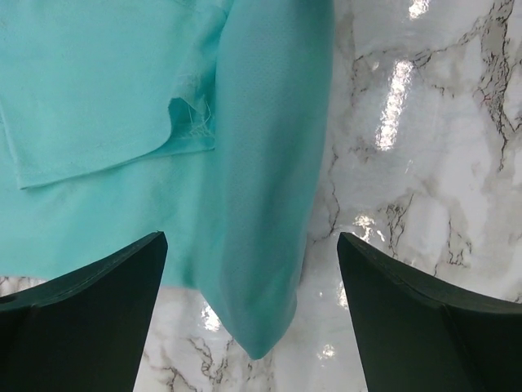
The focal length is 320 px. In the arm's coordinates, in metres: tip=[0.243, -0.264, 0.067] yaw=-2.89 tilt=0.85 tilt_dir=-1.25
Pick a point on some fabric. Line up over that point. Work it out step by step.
Fabric: at (169, 116)
Where the gripper would land: (249, 240)
Offset right in the image ≈ -0.050 m
Offset up in the image ≈ 0.066 m
Image right, in the arm's axes = (cos(yaw), sin(yaw)) = (cos(-2.89), sin(-2.89)) = (-0.969, -0.249)
Image up, in the arm's axes = (-sin(yaw), cos(yaw)) = (0.249, -0.969)
Move = offset right · image right + offset up · image up = -0.050 · (-0.969, -0.249) + 0.066 · (0.249, -0.969) = (0.065, -0.052) m
Goal = tip + move = (0.243, -0.264) + (0.065, -0.052) = (0.308, -0.316) m
Length of the move = √(0.065² + (-0.052)²) = 0.083 m
Lined up to begin with (within 0.02 m)? 0.083 ≥ 0.02, so no
